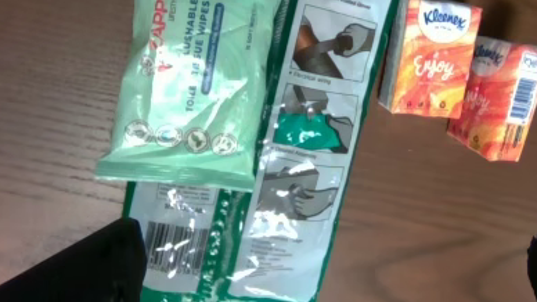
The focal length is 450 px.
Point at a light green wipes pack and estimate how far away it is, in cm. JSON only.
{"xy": [206, 0], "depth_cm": 22.6}
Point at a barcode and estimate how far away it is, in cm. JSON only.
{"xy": [175, 243], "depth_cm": 27.2}
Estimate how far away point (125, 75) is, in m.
0.229
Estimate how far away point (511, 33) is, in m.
0.323
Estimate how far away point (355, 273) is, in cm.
33.2
